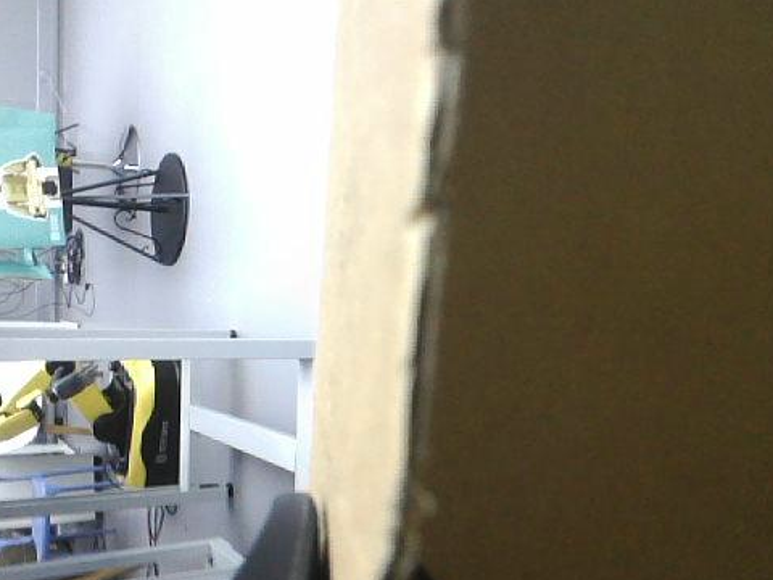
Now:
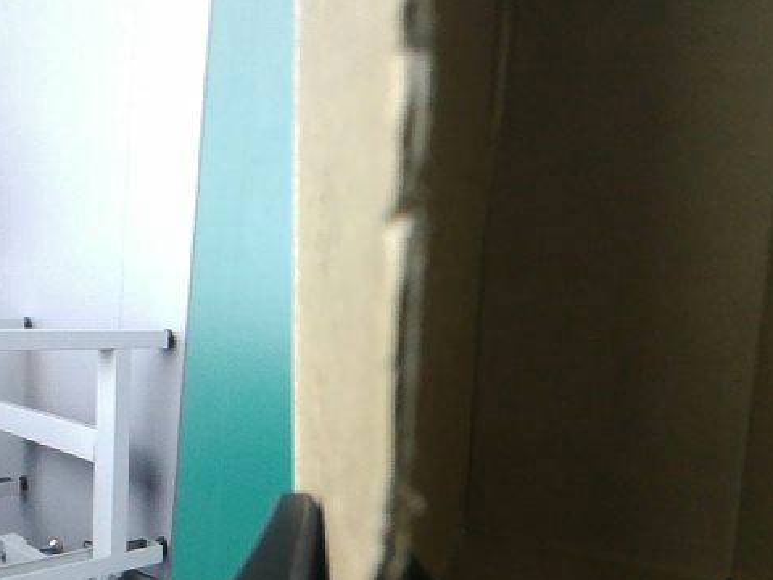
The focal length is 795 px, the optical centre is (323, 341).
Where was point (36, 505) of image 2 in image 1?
[241, 512]
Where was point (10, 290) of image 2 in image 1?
[218, 305]
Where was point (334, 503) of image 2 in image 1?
moved
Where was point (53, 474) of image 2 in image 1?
[257, 482]
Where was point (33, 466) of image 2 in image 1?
[238, 474]
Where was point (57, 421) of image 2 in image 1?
[261, 431]
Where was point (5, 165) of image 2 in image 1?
[213, 182]
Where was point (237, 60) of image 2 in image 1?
out of view
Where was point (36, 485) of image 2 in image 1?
[241, 493]
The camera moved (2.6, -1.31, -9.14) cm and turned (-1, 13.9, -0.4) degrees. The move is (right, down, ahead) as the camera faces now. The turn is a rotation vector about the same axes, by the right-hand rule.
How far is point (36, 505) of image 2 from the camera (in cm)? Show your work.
In image 1: (241, 512)
Lens distortion: small
Corrected for the turn = (241, 512) rotated by (1, -13.9, 0.4) degrees = (36, 506)
Parallax in y = 506 - 505 = 1 px, too small to triangulate
Depth ~ 265.4 cm
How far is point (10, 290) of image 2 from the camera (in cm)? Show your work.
In image 1: (218, 305)
Lens distortion: small
Corrected for the turn = (218, 305) rotated by (1, -13.9, 0.4) degrees = (11, 287)
Parallax in y = 287 - 290 = -3 px, too small to triangulate
Depth ~ 265.9 cm
